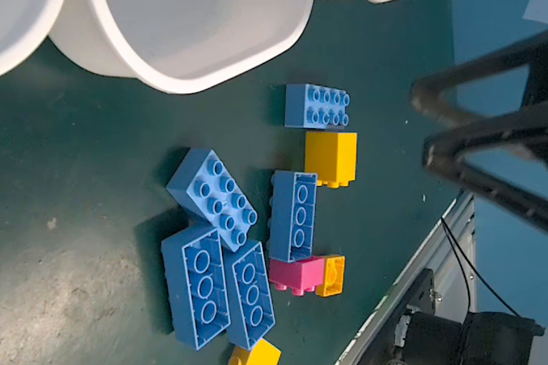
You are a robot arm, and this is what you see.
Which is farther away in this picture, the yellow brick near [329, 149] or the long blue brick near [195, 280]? My answer is the yellow brick.
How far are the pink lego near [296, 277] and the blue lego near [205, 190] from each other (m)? It comes to 0.12 metres.
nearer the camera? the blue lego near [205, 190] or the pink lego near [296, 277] The blue lego is closer to the camera.
